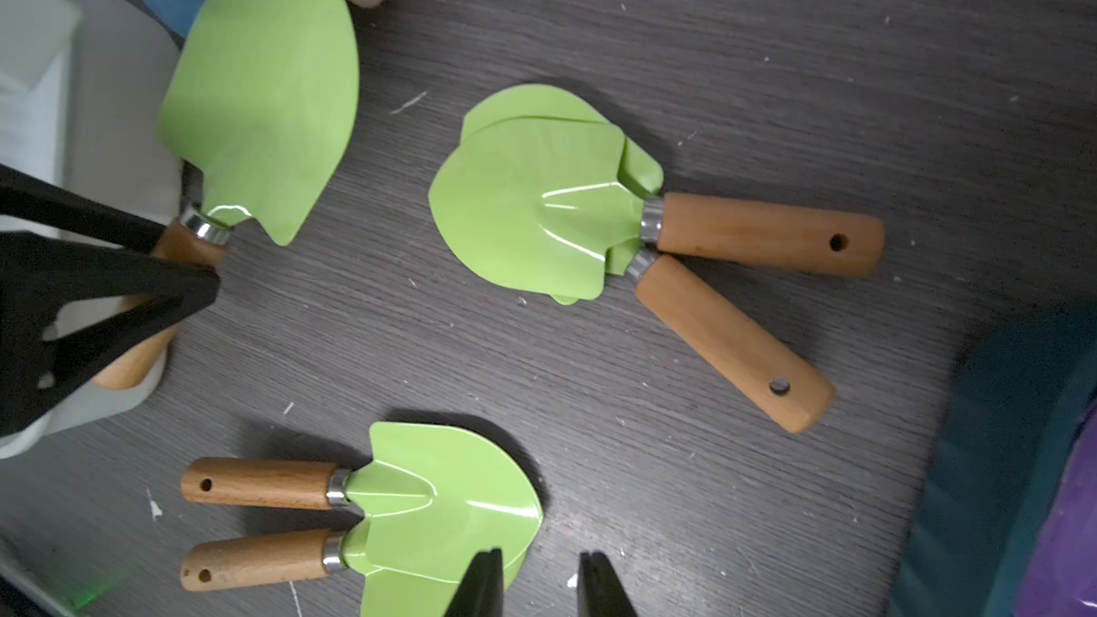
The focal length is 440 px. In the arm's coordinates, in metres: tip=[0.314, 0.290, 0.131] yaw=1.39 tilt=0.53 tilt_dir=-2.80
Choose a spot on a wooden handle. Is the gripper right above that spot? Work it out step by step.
Wooden handle: pixel (722, 333)
Spot straight below the gripper: (621, 434)
Gap right in the image: about 0.041 m
Gap up in the image: about 0.046 m
Image right, in the arm's axes = (cos(yaw), sin(yaw)) = (cos(1.39), sin(1.39)) = (0.180, 0.984)
Image up, in the arm's axes = (-sin(yaw), cos(yaw)) = (-0.984, 0.180)
Move = gap right * image right + gap up * image up = 0.041 * (0.180, 0.984) + 0.046 * (-0.984, 0.180) = (-0.038, 0.049) m
New position = tip + move = (0.314, 0.290) + (-0.038, 0.049) = (0.276, 0.339) m
Length of the move = sqrt((-0.038)^2 + 0.049^2) = 0.062 m
Lined up (within 0.02 m)? 0.062 >= 0.02, so no
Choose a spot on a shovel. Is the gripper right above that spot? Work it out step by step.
Shovel: pixel (259, 109)
Spot straight below the gripper: (621, 434)
Gap right in the image: about -0.132 m
Gap up in the image: about 0.127 m
Image right, in the arm's axes = (cos(yaw), sin(yaw)) = (cos(1.39), sin(1.39)) = (0.180, 0.984)
Image up, in the arm's axes = (-sin(yaw), cos(yaw)) = (-0.984, 0.180)
Move = gap right * image right + gap up * image up = -0.132 * (0.180, 0.984) + 0.127 * (-0.984, 0.180) = (-0.149, -0.107) m
New position = tip + move = (0.314, 0.290) + (-0.149, -0.107) = (0.165, 0.183) m
Length of the move = sqrt((-0.149)^2 + (-0.107)^2) = 0.183 m
Lined up (within 0.02 m)? 0.183 >= 0.02, so no
